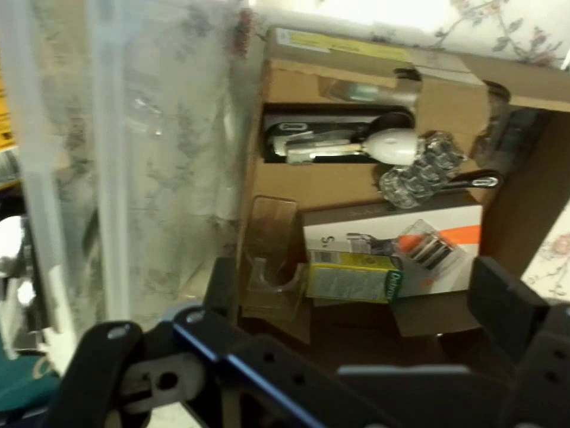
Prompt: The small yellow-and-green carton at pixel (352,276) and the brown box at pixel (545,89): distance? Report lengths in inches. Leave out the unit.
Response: 9.9

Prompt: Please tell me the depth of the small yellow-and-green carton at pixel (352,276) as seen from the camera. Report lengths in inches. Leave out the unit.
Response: 19.1

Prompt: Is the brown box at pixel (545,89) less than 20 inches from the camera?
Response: yes

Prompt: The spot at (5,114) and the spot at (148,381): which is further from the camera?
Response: spot at (5,114)

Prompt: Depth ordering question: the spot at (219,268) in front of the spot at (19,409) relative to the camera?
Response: yes

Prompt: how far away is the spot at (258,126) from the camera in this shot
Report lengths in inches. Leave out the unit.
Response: 15.7

